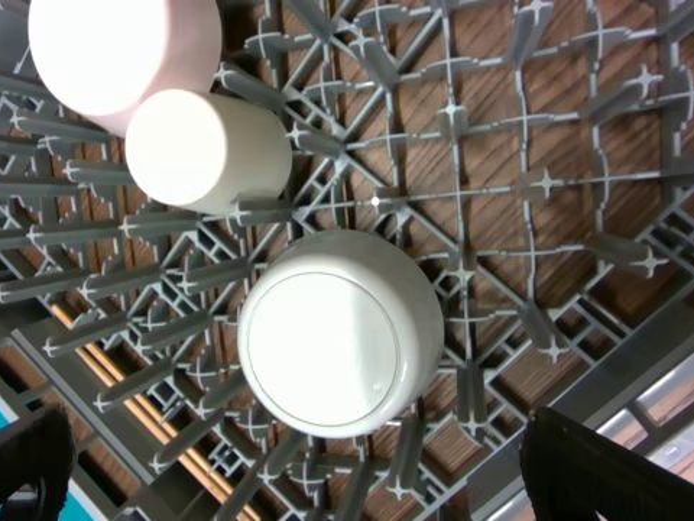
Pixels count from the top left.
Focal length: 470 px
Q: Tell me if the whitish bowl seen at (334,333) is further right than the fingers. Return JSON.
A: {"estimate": true}
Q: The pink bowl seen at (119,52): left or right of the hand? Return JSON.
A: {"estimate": "left"}
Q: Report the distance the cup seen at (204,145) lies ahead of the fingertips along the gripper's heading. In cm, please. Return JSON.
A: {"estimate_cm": 15.7}
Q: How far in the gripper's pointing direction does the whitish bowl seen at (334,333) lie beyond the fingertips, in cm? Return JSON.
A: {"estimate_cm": 12.8}
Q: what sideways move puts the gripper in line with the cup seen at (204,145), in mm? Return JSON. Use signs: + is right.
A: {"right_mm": -45}
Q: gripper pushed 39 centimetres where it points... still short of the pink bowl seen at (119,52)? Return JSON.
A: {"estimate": false}
